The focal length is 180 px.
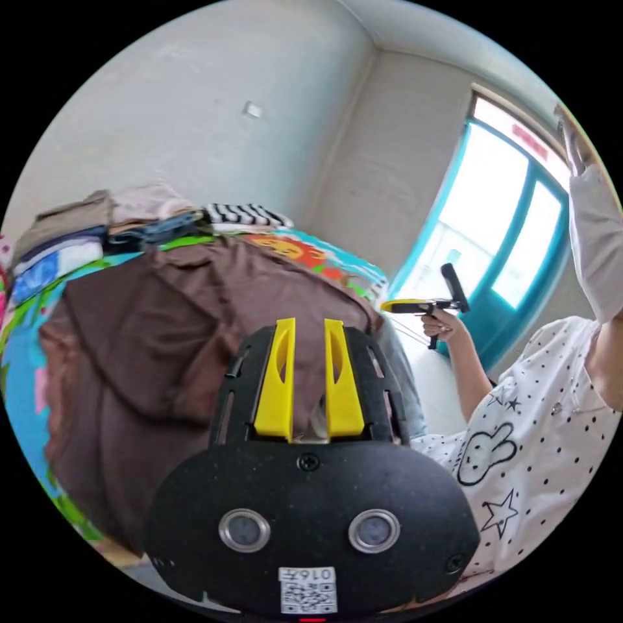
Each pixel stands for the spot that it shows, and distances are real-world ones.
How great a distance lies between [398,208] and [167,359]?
2.311 metres

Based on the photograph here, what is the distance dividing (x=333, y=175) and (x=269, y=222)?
163.4cm

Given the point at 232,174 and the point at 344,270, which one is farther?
the point at 232,174

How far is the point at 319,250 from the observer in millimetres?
928

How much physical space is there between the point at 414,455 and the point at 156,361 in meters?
0.348

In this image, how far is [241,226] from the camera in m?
0.859

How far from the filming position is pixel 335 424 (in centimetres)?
6.2

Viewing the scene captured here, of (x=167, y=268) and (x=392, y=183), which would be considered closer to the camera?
(x=167, y=268)

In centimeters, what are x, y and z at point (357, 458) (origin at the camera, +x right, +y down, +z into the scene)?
(1.4, 4.3, 4.5)

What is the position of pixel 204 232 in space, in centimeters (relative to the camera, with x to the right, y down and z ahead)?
(-55.9, -43.6, 78.7)

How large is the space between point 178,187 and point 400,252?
217.7cm

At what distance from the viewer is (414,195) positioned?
1.594 metres

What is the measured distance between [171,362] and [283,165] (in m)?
1.880

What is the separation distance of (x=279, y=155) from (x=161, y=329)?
1771 millimetres

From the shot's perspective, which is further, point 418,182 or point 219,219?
point 418,182

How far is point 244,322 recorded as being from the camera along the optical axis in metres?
0.361

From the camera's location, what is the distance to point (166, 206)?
0.538m

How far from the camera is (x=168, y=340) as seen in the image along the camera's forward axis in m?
0.268

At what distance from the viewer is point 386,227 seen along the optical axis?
6.135 feet

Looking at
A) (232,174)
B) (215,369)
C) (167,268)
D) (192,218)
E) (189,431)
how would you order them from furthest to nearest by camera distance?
(232,174) → (192,218) → (167,268) → (215,369) → (189,431)

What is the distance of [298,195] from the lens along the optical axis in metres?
1.799

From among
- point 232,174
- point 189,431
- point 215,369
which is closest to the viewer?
point 189,431

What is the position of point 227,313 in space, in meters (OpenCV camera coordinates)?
(-0.182, -0.008, 0.363)
